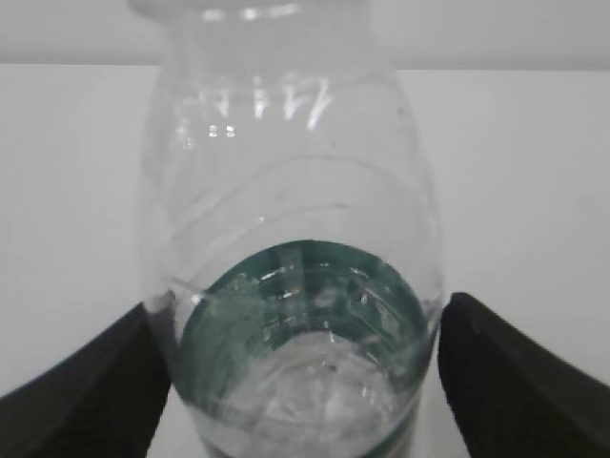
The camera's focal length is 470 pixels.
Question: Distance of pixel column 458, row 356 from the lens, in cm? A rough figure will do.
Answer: 11 cm or so.

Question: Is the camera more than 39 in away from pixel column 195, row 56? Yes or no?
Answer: No.

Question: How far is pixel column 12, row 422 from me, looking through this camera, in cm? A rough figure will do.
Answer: Approximately 7 cm.

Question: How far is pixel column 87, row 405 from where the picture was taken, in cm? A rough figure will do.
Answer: About 8 cm.

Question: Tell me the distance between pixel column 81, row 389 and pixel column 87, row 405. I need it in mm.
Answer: ~3 mm

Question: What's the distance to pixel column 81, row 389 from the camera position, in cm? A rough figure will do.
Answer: Approximately 8 cm.

